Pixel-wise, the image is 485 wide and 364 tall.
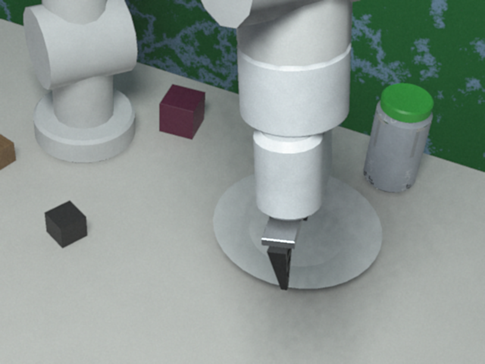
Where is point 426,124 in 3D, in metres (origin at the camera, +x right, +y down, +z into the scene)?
(0.208, -0.065, 1.017)

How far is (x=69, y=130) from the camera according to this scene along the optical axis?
107.1 cm

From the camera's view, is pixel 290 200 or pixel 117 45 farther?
pixel 117 45

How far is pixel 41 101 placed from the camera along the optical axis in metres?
1.108

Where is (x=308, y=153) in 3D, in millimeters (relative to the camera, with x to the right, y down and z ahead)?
(42, -18, 573)

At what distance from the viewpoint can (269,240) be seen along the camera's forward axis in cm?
59.0

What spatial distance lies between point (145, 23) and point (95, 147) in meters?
0.629

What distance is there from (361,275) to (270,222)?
39.6cm

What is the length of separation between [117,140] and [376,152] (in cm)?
30.8

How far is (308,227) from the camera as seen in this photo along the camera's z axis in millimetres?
1021

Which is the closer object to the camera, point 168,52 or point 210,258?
point 210,258

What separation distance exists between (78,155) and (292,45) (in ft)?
1.903

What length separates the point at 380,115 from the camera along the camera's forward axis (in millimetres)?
1023

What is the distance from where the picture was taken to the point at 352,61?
1511 mm

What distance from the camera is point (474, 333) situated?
0.929 m

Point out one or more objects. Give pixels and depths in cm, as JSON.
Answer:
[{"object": "jar", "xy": [398, 137], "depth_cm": 101.9}]

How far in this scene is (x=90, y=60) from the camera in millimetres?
1000

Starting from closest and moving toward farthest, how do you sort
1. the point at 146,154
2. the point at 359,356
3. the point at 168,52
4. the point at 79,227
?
1. the point at 359,356
2. the point at 79,227
3. the point at 146,154
4. the point at 168,52
